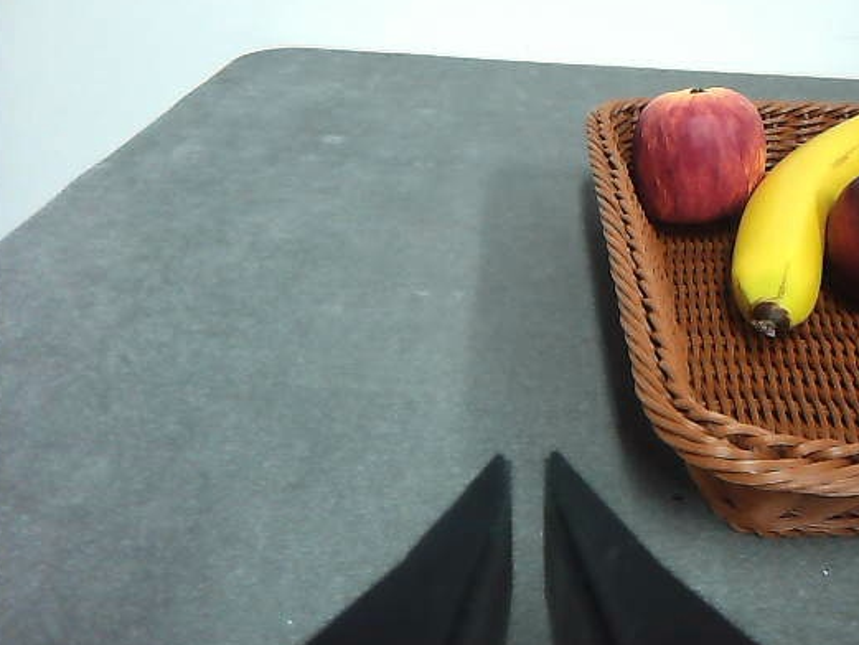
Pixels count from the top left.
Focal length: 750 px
> If a hand at the photo's centre retreats from the wicker basket at <858, 423>, does it go right or left?
a) right
b) left
b)
> Sliding the apple at <698, 137> straight sideways out of the frame, which way is the longer trip, left or right?
a) left
b) right
a)
> Which side of the photo is the wicker basket at <858, 423> not on, left or right?
a) left
b) right
a)
